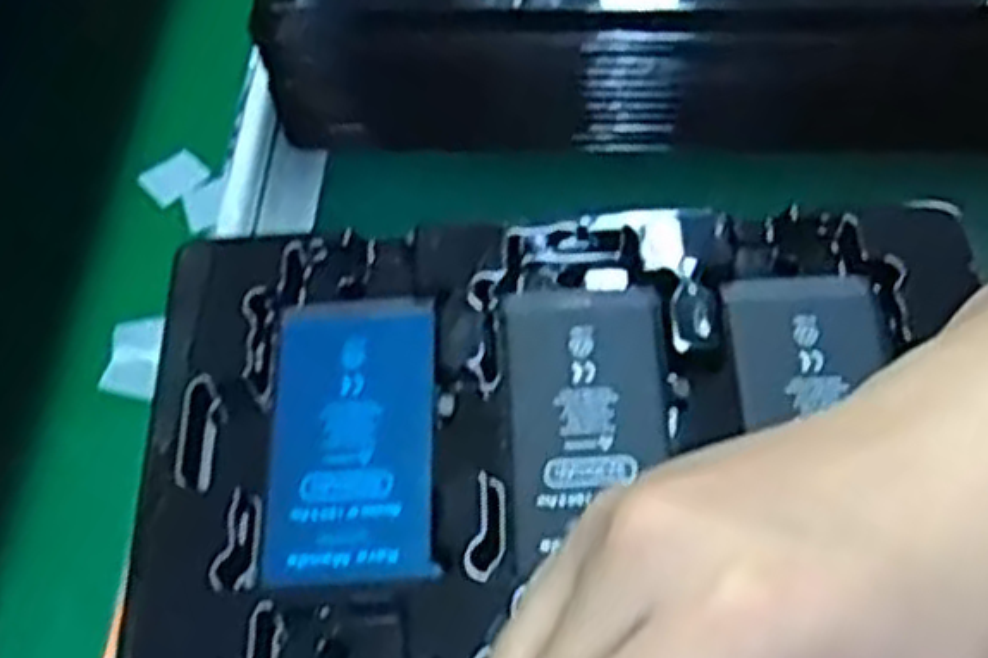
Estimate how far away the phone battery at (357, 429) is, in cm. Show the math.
Opposite edges: (352, 303), (350, 586)
Real size: about 7.5 cm
Size in pixels = sqrt((352 - 350)^2 + (586 - 303)^2) = 283 px
Focal length: about 1180 px
Distance from the camera = focal length * real size / size in pixels = 1180 * 7.5 / 283 = 31.3 cm
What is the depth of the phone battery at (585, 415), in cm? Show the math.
Opposite edges: (517, 295), (527, 575)
Real size: about 7.4 cm
Size in pixels = sqrt((527 - 517)^2 + (575 - 295)^2) = 280 px
Distance from the camera = focal length * real size / size in pixels = 1180 * 7.4 / 280 = 31.2 cm
